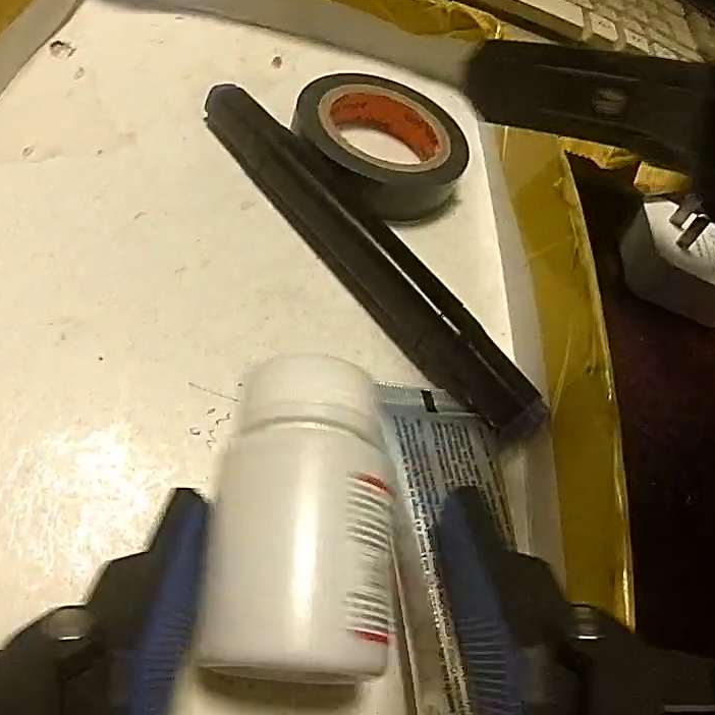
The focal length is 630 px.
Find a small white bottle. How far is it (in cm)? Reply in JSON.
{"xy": [300, 534], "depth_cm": 10.1}
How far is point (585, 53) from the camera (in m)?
0.098
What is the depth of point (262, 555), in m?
0.100
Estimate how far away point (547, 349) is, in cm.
16.1
